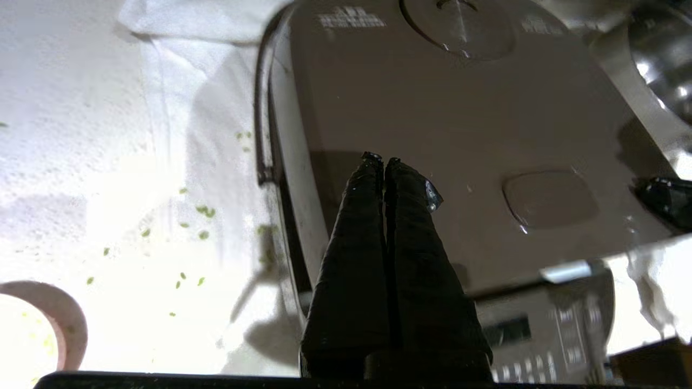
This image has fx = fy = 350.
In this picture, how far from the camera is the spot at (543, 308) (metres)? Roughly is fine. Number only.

0.23

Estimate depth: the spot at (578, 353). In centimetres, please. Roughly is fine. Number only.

23

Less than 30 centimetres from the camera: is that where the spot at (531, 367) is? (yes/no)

Yes

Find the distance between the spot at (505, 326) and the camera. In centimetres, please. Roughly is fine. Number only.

22

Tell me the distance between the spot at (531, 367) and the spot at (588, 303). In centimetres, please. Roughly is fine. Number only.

7

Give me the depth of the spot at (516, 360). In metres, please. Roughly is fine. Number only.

0.22

